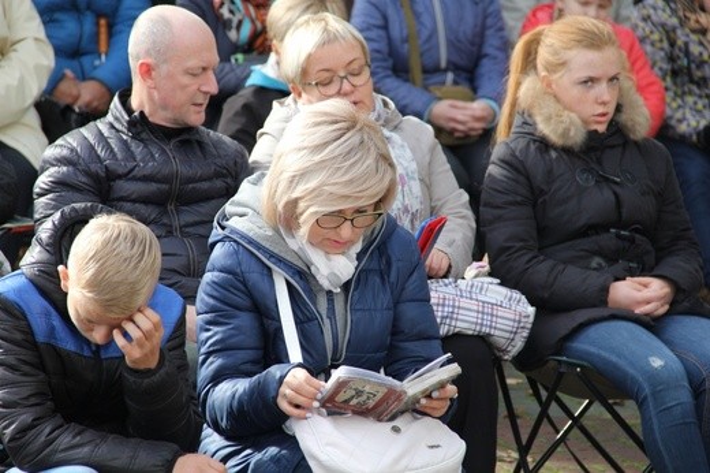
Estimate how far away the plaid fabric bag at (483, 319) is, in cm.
926.7
